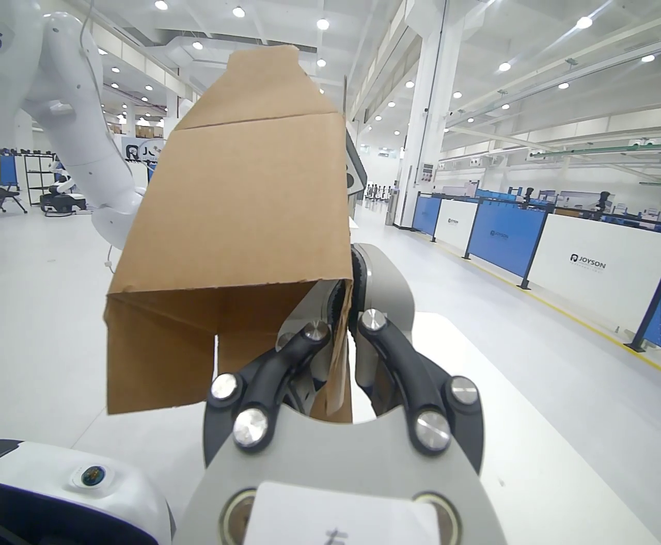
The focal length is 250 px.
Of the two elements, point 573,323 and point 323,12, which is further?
point 323,12

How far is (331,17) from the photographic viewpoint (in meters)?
4.46

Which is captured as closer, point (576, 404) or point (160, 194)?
point (160, 194)

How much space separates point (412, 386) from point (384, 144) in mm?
7393

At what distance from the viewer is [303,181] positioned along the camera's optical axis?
9.2 centimetres

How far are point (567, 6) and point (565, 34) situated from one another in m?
0.43

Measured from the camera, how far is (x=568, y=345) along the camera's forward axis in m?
2.24

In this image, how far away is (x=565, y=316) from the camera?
288.6 cm

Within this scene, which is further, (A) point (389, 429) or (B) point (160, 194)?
(B) point (160, 194)

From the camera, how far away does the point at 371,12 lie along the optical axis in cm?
427.6

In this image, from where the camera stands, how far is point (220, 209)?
0.291 feet

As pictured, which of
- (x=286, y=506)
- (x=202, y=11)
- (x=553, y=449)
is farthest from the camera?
(x=202, y=11)

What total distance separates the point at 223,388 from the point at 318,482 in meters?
0.04

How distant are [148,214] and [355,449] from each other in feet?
0.35

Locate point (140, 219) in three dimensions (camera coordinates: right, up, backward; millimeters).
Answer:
(-79, 16, -91)

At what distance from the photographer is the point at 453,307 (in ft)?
8.98

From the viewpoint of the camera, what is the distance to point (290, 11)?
14.206 feet

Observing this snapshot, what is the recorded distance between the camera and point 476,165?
631.1 centimetres

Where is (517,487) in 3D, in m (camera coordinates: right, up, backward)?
(0.254, -0.335, -0.343)

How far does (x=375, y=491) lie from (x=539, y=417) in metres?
0.63

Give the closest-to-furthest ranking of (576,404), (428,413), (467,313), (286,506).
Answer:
1. (286,506)
2. (428,413)
3. (576,404)
4. (467,313)

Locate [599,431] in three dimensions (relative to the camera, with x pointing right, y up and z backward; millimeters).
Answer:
(1466, -984, -1328)

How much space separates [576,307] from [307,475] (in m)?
4.08
